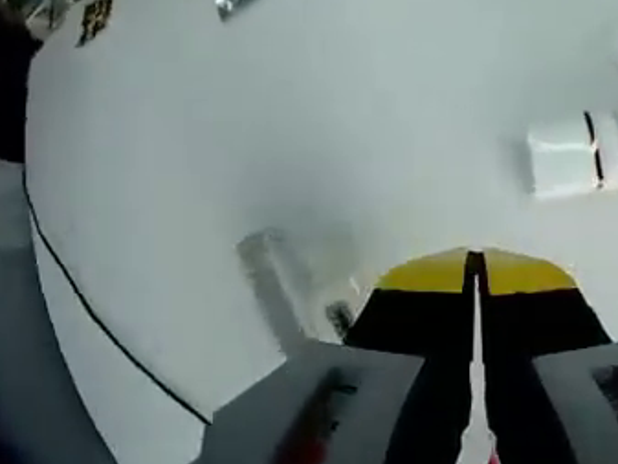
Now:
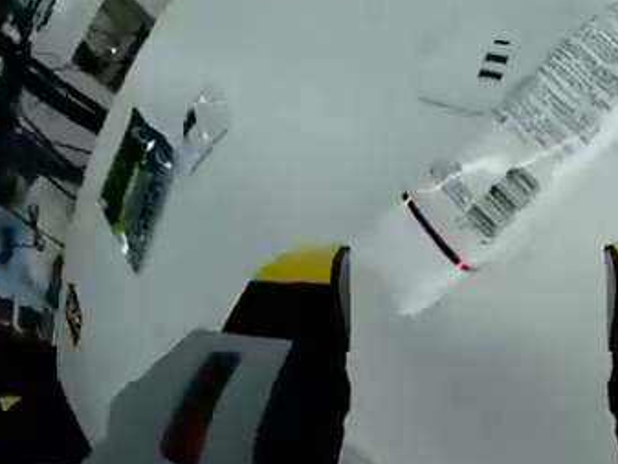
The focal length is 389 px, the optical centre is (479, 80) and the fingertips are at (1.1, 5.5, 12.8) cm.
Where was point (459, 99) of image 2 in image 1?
out of view
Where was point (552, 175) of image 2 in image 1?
out of view
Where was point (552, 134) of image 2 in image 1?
out of view
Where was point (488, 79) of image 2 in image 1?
out of view
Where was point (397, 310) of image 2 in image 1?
[533, 191]
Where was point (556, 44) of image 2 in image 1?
out of view
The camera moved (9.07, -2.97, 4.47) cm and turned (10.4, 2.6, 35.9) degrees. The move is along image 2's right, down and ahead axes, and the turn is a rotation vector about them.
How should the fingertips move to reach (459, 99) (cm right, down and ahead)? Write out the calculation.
Match in image 1: out of view, so can't triangulate
Depth ≈ 19.4 cm
Right of the camera = (x - centre x) * depth / focal length = (459 - 479) * 19.4 / 389 = -1.0 cm
Down from the camera = (y - centre y) * depth / focal length = (99 - 80) * 19.4 / 389 = 0.9 cm
Offset = (right, down, depth) - fingertips = (-1.0, 0.9, 19.4) - (1.1, 5.5, 12.8) = (-2.1, -4.6, 6.6) cm
Is that point where the fingertips would close? no
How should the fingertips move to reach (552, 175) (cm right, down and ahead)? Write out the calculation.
Match in image 1: out of view, so can't triangulate
Depth ≈ 16.2 cm
Right of the camera ≈ 3.1 cm
Down from the camera ≈ 4.1 cm
Offset = (right, down, depth) - fingertips = (3.1, 4.1, 16.2) - (1.1, 5.5, 12.8) = (2.0, -1.4, 3.4) cm
Is that point where the fingertips would close? no
